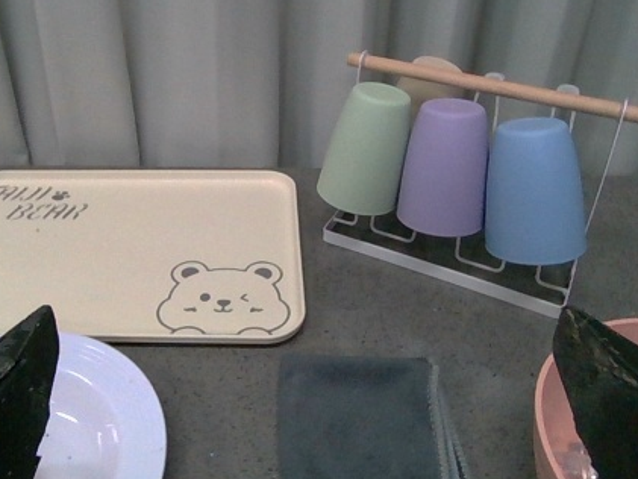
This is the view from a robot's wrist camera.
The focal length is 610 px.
**Question:** Describe the move, relative to the hand, that would put the fingertips at the grey cloth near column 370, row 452.
**Answer:** Right: 7.5 cm, down: 28.3 cm, forward: 18.2 cm.

